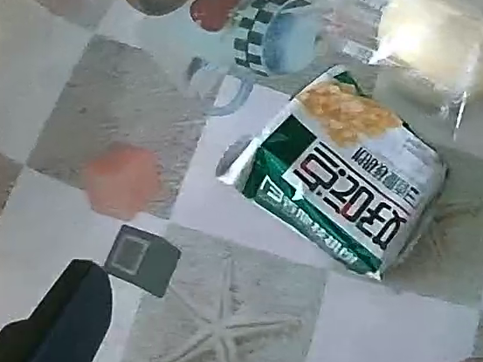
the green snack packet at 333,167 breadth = 6 centimeters
